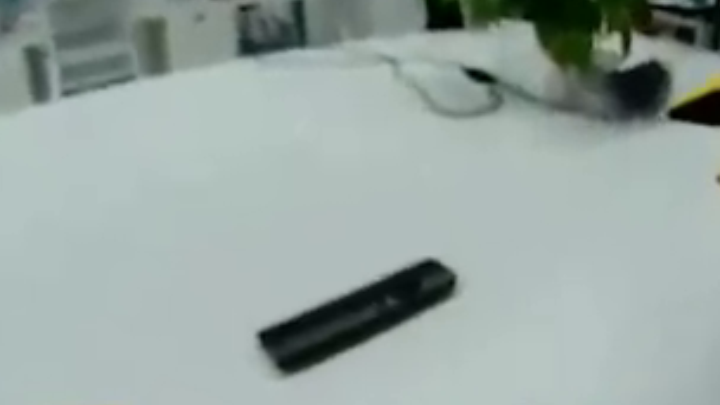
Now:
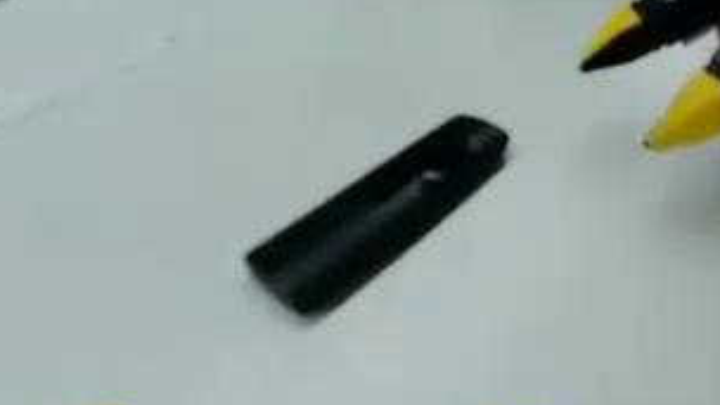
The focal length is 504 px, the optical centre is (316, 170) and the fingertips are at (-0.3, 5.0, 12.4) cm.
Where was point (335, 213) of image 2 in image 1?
[325, 314]
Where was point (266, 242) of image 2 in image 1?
[272, 327]
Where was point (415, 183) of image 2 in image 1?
[379, 304]
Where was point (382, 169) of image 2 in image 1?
[363, 290]
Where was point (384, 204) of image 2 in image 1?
[357, 314]
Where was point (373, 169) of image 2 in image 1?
[357, 290]
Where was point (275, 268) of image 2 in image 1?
[280, 345]
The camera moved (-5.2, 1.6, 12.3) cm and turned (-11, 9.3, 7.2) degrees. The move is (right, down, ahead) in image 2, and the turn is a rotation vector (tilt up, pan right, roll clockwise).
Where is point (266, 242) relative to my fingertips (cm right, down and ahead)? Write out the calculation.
Match in image 1: (272, 327)
Lens distortion: small
Without the rotation = (272, 327) rotated by (11, -9.3, -7.2) degrees = (205, 237)
Parallax in x = 205 − 266 = -61 px
Pixels from centre = 205 − 316 = -111 px
Depth = (focal length × move right − pixels from centre × move ahead) / parallax = (504 × (-5.2) − (-111) × 12.3) / (-61) = (-2620.8 − (-1365.3)) / (-61) = -1255.5 / (-61) = 20.6 cm
Right of the camera = (x − centre x) × depth / focal length = (266 − 316) × 20.6 / 504 = -2.0 cm
Down from the camera = (y − centre y) × depth / focal length = (242 − 170) × 20.6 / 504 = 2.9 cm
Offset = (right, down, depth) − fingertips = (-2.0, 2.9, 20.6) − (-0.3, 5.0, 12.4) = (-1.7, -2.1, 8.2) cm
Would closing now pinch that exact spot? no
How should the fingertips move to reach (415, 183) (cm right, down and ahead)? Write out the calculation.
Match in image 1: (379, 304)
Lens distortion: small
Without the rotation = (379, 304) rotated by (11, -9.3, -7.2) degrees = (306, 200)
Parallax in x = 306 − 415 = -109 px
Pixels from centre = 306 − 316 = -10 px
Depth = (focal length × move right − pixels from centre × move ahead) / parallax = (504 × (-5.2) − (-10) × 12.3) / (-109) = (-2620.8 − (-123)) / (-109) = -2497.8 / (-109) = 22.9 cm
Right of the camera = (x − centre x) × depth / focal length = (415 − 316) × 22.9 / 504 = 4.5 cm
Down from the camera = (y − centre y) × depth / focal length = (183 − 170) × 22.9 / 504 = 0.6 cm
Offset = (right, down, depth) − fingertips = (4.5, 0.6, 22.9) − (-0.3, 5.0, 12.4) = (4.8, -4.4, 10.5) cm
Would closing now pinch that exact spot? no
